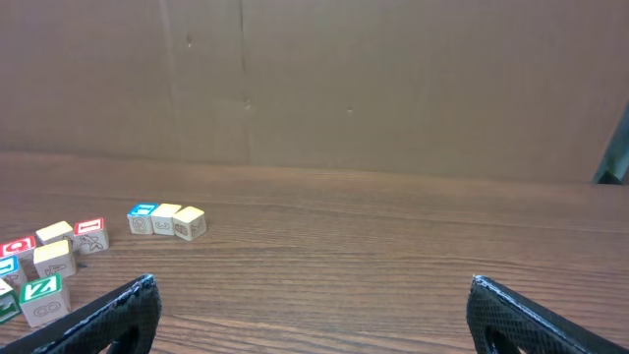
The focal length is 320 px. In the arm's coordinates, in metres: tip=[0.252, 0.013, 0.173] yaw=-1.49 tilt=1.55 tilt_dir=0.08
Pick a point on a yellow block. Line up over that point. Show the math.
Yellow block: at (46, 252)
Where the gripper would land: below the picture
Gap right in the picture ≈ -0.287 m
Gap up in the picture ≈ 0.204 m
Picture right, in the arm's axes = (cos(yaw), sin(yaw)) = (cos(-1.49), sin(-1.49)) = (0.081, -0.997)
Picture up, in the arm's axes = (-sin(yaw), cos(yaw)) = (0.997, 0.081)
Move = gap right × picture right + gap up × picture up = -0.287 × (0.081, -0.997) + 0.204 × (0.997, 0.081) = (0.180, 0.303) m
Target = tip + move = (0.252, 0.013) + (0.180, 0.303) = (0.432, 0.316) m
Length of the move = √(0.180² + 0.303²) = 0.352 m
Lined up before the move (within 0.02 m)? 0.352 ≥ 0.02, so no
